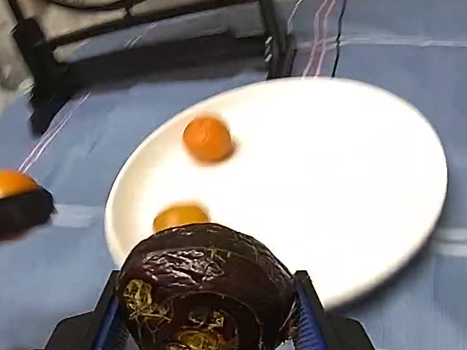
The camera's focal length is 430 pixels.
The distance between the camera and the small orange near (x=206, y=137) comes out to 36.8 centimetres.
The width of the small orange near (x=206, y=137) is 4.0 centimetres.
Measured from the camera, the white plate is 32.9 centimetres away.
